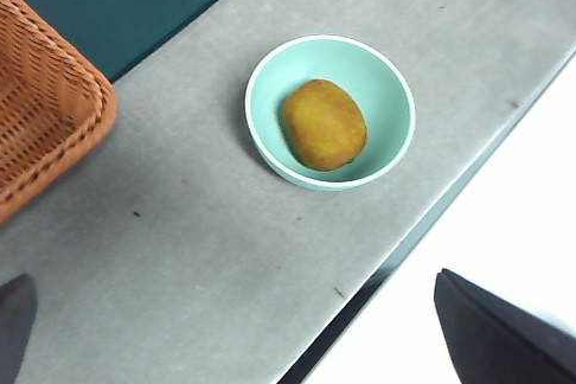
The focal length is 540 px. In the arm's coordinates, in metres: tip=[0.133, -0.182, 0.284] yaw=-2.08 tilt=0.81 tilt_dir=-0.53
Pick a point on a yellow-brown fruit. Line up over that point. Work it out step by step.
Yellow-brown fruit: pixel (322, 123)
Spot straight below the gripper: (235, 372)
Offset right in the picture ≈ 0.063 m
Offset up in the picture ≈ 0.164 m
Picture right, in the arm's axes = (cos(yaw), sin(yaw)) = (cos(-2.08), sin(-2.08)) = (-0.487, -0.873)
Picture up, in the arm's axes = (-sin(yaw), cos(yaw)) = (0.873, -0.487)
Move = offset right × picture right + offset up × picture up = 0.063 × (-0.487, -0.873) + 0.164 × (0.873, -0.487) = (0.112, -0.135) m
New position = tip + move = (0.133, -0.182) + (0.112, -0.135) = (0.245, -0.317) m
Distance to move = √(0.112² + (-0.135)²) = 0.175 m
Lined up to begin with (within 0.02 m)? 0.175 ≥ 0.02, so no
